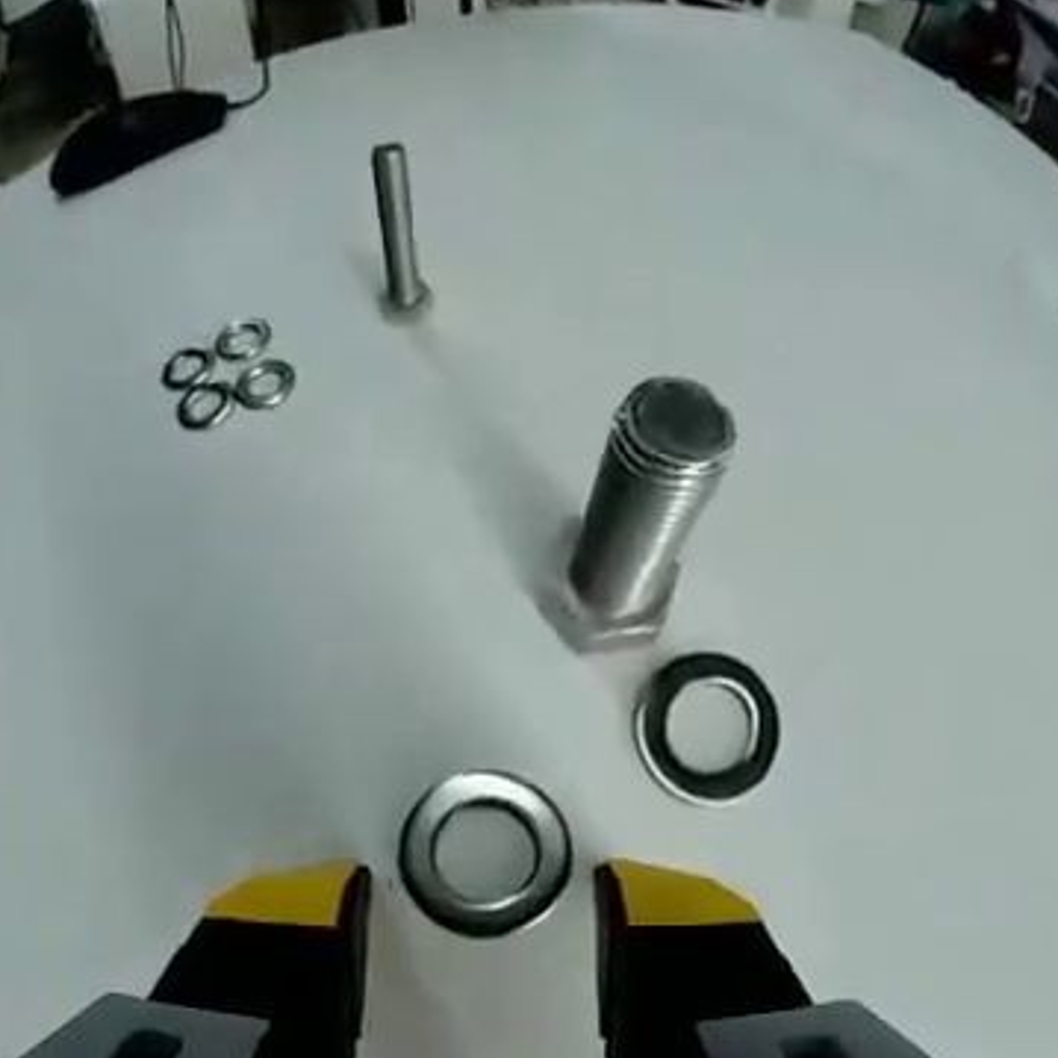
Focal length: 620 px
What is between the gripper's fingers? A large metal washer.
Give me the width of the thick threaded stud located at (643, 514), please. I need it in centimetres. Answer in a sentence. It's about 1.9cm across.
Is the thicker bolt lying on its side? No, it's standing on its head.
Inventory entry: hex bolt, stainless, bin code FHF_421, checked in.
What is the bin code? The bin code is FHF_421.
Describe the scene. A gripper with yellow-tipped black fingers is above a pale table holding metal hardware. Two bolts stand on their heads, with two large washers near the gripper and four small rings grouped on the left. A black object with a cable sits near the far left edge.
